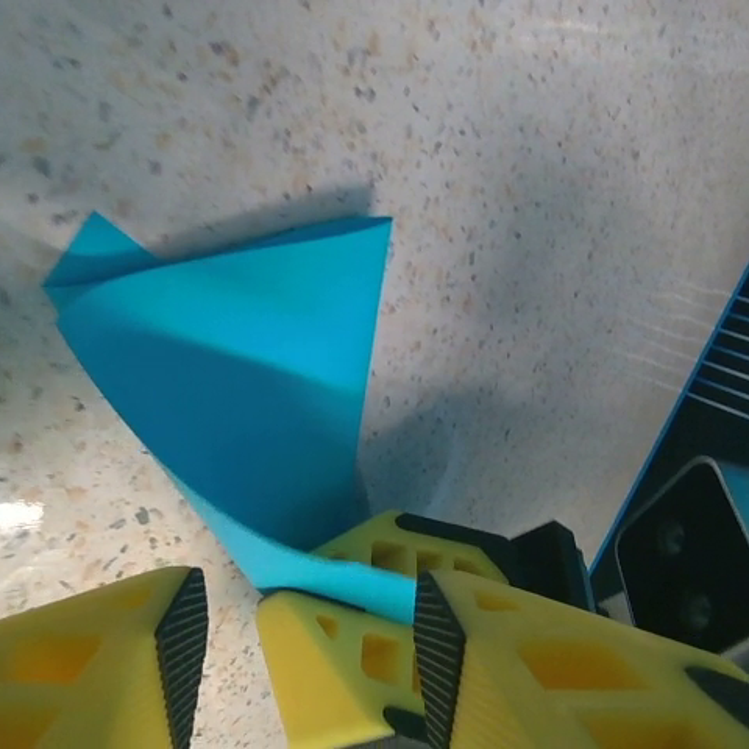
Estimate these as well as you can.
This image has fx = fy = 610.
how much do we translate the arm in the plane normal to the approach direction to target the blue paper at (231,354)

left by 17 millimeters and up by 19 millimeters

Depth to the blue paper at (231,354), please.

127 millimeters

